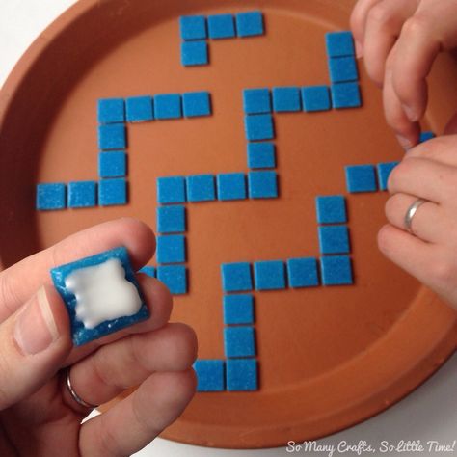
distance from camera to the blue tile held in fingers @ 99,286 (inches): 6.6
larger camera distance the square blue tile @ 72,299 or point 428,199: point 428,199
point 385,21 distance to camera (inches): 8.9
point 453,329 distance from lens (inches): 9.5
